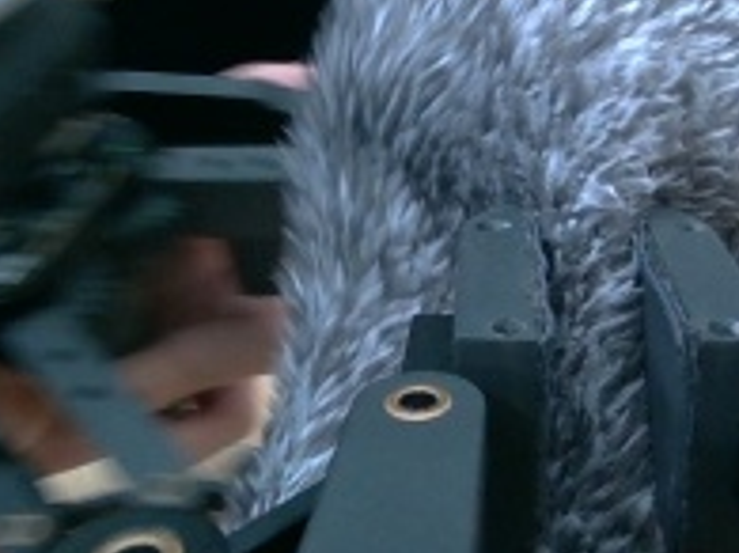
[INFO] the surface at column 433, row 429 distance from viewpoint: 67mm.
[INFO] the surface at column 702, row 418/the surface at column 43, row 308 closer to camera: The surface at column 702, row 418.
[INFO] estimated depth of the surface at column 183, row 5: 1049mm.
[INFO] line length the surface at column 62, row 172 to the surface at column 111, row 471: 63mm.
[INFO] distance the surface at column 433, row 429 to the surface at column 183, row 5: 1067mm.
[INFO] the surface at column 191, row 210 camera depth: 183mm.
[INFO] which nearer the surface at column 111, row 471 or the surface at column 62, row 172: The surface at column 111, row 471.
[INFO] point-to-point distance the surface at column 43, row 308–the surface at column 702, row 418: 131mm.
